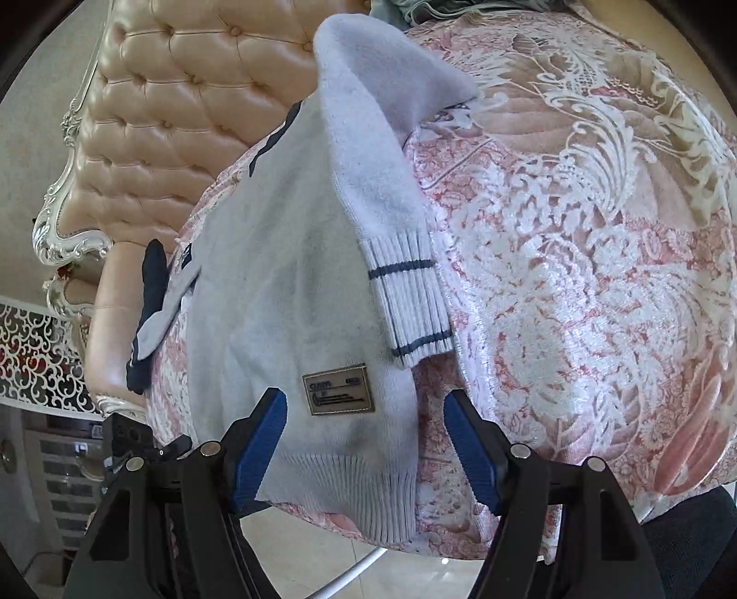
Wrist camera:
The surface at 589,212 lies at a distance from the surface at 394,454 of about 0.140 m.
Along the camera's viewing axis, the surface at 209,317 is 0.290 m out.
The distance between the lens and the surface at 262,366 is 0.172 m.
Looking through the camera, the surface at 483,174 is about 0.124 m away.
